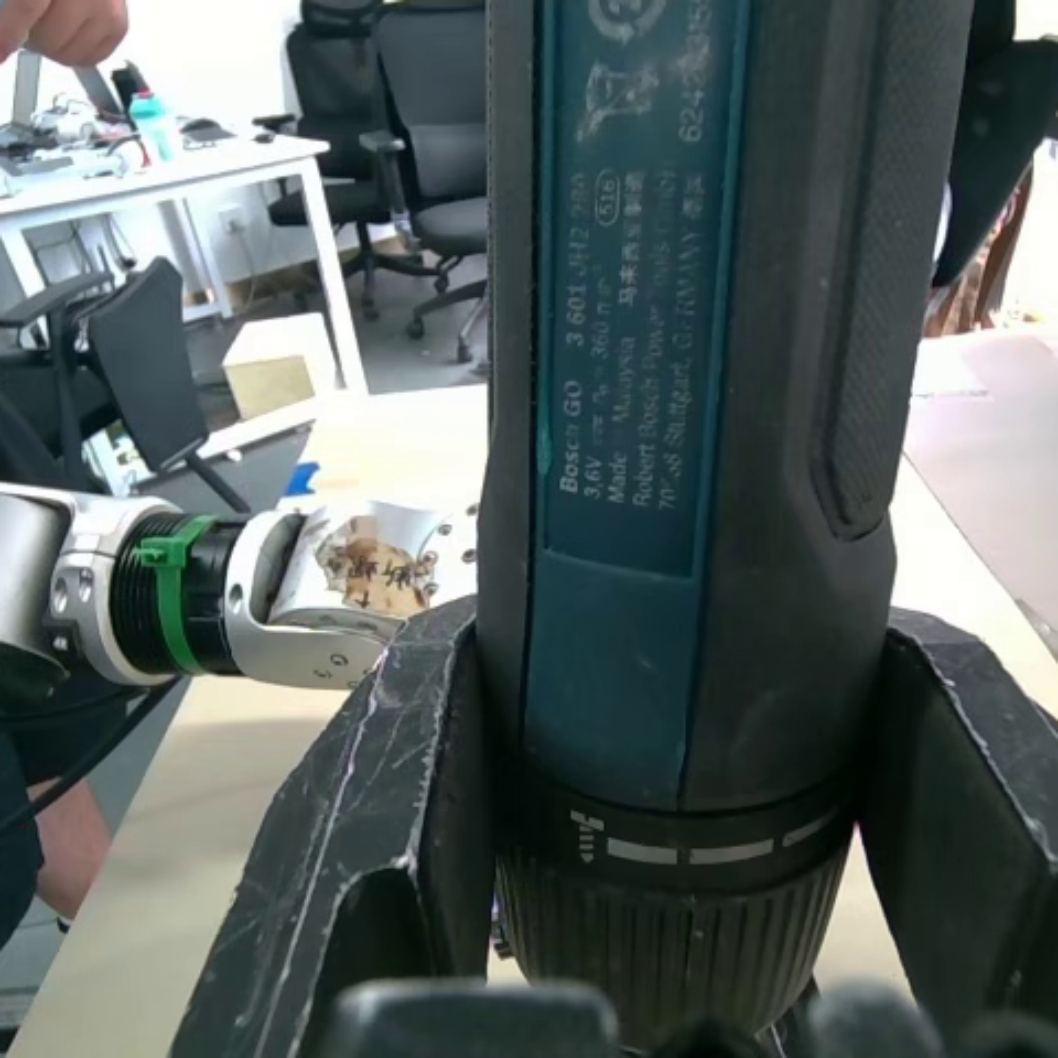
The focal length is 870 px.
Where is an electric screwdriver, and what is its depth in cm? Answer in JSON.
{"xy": [717, 170], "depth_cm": 5.7}
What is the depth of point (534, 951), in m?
0.09
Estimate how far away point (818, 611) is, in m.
0.07
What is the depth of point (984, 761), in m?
0.06
